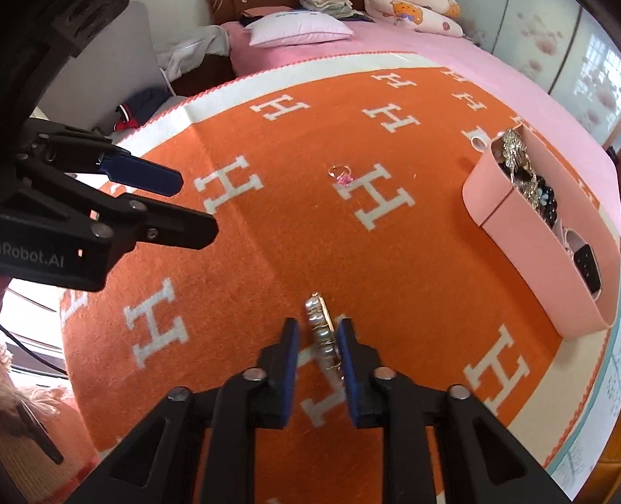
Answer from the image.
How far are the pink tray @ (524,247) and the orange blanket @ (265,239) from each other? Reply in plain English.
Close to 17.7 centimeters.
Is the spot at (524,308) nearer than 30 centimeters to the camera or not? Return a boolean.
true
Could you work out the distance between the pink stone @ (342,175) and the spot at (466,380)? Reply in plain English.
It comes to 16.5 centimeters.
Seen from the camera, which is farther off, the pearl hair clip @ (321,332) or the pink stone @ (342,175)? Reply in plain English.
Probably the pink stone.
